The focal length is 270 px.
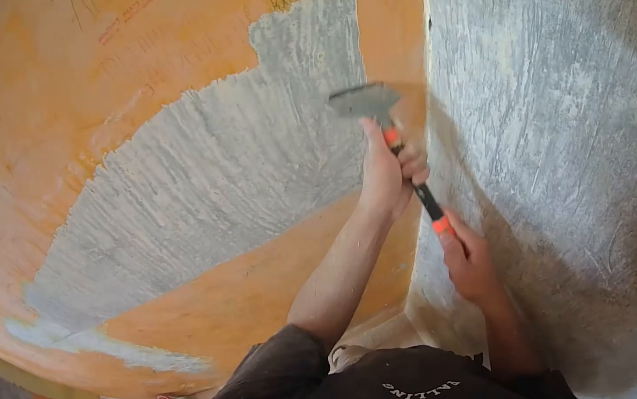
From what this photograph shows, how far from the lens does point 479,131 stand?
0.305 m

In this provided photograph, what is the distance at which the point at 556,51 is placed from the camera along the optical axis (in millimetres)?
136

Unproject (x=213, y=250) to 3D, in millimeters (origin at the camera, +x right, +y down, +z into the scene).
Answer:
(-187, 90, 449)

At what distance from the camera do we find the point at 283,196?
1.405ft

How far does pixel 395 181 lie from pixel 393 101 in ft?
0.364

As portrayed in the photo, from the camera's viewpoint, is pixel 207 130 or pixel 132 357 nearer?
pixel 207 130

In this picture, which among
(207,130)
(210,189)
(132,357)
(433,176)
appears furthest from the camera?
(132,357)

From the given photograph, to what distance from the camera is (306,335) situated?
34.2 cm

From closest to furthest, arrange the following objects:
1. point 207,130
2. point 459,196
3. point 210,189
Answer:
point 207,130
point 210,189
point 459,196

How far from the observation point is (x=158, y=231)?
370mm

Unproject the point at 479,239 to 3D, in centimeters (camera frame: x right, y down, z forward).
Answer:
(21.4, 5.4, 31.2)

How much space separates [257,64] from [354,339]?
4.887 ft

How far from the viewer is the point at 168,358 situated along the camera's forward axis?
0.729 meters

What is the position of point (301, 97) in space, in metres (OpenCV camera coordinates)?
(-0.022, -0.126, 0.317)

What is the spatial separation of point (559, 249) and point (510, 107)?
184 millimetres

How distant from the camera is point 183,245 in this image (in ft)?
1.347

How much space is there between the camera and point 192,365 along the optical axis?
34.28 inches

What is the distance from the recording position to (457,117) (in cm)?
33.7

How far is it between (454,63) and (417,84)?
72 millimetres

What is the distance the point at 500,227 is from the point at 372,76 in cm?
29.6

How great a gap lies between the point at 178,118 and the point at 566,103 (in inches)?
15.81

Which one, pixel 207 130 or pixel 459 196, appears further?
pixel 459 196

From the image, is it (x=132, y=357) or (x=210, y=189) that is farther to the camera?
(x=132, y=357)
